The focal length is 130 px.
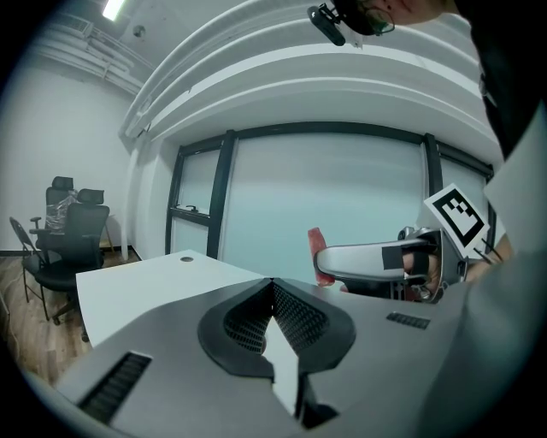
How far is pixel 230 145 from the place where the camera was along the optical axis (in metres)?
1.06

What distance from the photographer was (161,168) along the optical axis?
4.067ft

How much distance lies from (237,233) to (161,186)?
3.987ft

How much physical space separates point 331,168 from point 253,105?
699mm

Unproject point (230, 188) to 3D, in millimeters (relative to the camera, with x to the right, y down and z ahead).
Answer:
(-397, -256, 1125)

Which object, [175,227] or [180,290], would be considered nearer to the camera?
[180,290]

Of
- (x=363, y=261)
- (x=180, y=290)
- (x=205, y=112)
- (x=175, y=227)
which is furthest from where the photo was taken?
(x=175, y=227)

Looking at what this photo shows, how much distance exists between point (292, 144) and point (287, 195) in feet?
1.36

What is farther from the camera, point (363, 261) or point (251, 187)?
point (251, 187)

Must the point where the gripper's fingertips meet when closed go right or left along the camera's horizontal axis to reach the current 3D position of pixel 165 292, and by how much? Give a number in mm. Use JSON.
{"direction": "left", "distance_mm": 354}

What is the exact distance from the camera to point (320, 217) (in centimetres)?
84.6

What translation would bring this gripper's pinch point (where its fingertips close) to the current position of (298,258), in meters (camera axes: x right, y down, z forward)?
(0.169, 0.248, 0.783)

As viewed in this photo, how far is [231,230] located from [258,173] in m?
0.55

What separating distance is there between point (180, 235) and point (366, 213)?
6.331 feet

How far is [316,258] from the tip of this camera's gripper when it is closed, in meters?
0.04

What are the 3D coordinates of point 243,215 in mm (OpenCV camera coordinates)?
(-261, -14, 1072)

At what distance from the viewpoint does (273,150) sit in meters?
0.99

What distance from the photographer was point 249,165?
106.0 centimetres

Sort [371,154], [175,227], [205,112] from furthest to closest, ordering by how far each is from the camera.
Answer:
[175,227] → [205,112] → [371,154]

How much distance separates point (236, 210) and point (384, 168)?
117.9 centimetres

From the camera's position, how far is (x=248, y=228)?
1.05 m

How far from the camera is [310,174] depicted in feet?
2.88

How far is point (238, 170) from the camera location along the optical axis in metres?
1.10

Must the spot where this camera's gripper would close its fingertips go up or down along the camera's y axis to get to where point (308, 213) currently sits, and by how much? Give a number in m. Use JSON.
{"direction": "up", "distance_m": 0.077}

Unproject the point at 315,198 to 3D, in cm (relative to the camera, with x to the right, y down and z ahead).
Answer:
(28.8, -12.3, 86.1)

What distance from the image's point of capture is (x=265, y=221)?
3.264 ft

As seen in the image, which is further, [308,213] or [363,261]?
[308,213]
